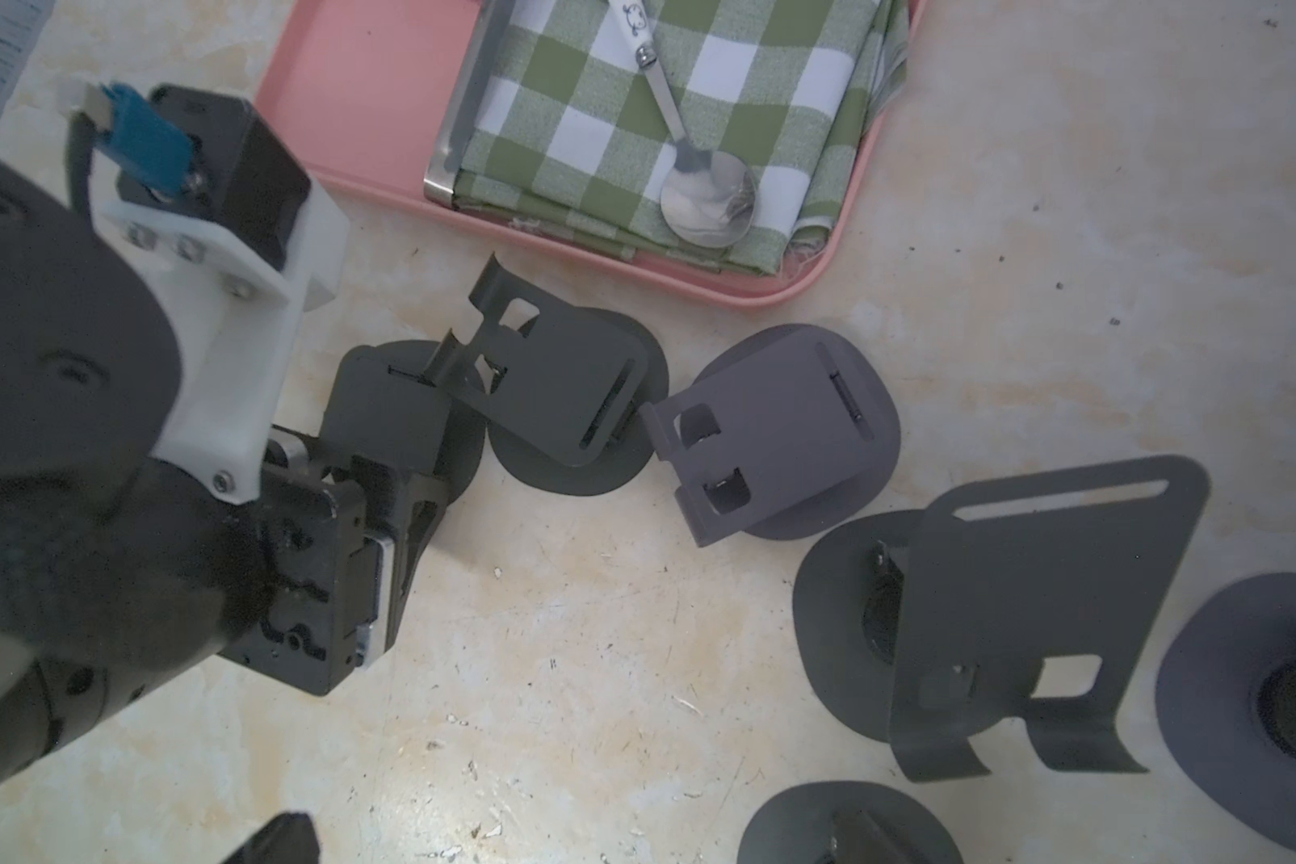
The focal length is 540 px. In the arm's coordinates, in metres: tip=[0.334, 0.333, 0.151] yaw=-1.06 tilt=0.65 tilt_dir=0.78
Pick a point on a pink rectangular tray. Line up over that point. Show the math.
Pink rectangular tray: pixel (364, 62)
Spot straight below the gripper: (646, 699)
Offset right in the picture ≈ -0.146 m
Offset up in the picture ≈ 0.306 m
Picture right, in the arm's axes = (cos(yaw), sin(yaw)) = (cos(-1.06), sin(-1.06)) = (0.489, -0.872)
Picture up, in the arm's axes = (-sin(yaw), cos(yaw)) = (0.872, 0.489)
Move = offset right × picture right + offset up × picture up = -0.146 × (0.489, -0.872) + 0.306 × (0.872, 0.489) = (0.195, 0.277) m
New position = tip + move = (0.334, 0.333) + (0.195, 0.277) = (0.529, 0.610) m
Length of the move = √(0.195² + 0.277²) = 0.339 m
Already lined up (within 0.02 m)? 0.339 ≥ 0.02, so no
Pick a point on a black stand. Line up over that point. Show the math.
Black stand: pixel (580, 365)
Spot straight below the gripper: (646, 699)
Offset right in the picture ≈ -0.024 m
Offset up in the picture ≈ 0.131 m
Picture right, in the arm's axes = (cos(yaw), sin(yaw)) = (cos(-1.06), sin(-1.06)) = (0.489, -0.872)
Picture up, in the arm's axes = (-sin(yaw), cos(yaw)) = (0.872, 0.489)
Move = offset right × picture right + offset up × picture up = -0.024 × (0.489, -0.872) + 0.131 × (0.872, 0.489) = (0.102, 0.085) m
New position = tip + move = (0.334, 0.333) + (0.102, 0.085) = (0.436, 0.418) m
Length of the move = √(0.102² + 0.085²) = 0.133 m
Already lined up (within 0.02 m)? 0.133 ≥ 0.02, so no
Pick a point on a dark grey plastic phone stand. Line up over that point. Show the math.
Dark grey plastic phone stand: pixel (940, 600)
Spot straight below the gripper: (646, 699)
Offset right in the picture ≈ 0.081 m
Offset up in the picture ≈ 0.037 m
Picture right, in the arm's axes = (cos(yaw), sin(yaw)) = (cos(-1.06), sin(-1.06)) = (0.489, -0.872)
Picture up, in the arm's axes = (-sin(yaw), cos(yaw)) = (0.872, 0.489)
Move = offset right × picture right + offset up × picture up = 0.081 × (0.489, -0.872) + 0.037 × (0.872, 0.489) = (0.072, -0.053) m
New position = tip + move = (0.334, 0.333) + (0.072, -0.053) = (0.406, 0.280) m
Length of the move = √(0.072² + (-0.053)²) = 0.089 m
Already lined up (within 0.02 m)? 0.089 ≥ 0.02, so no
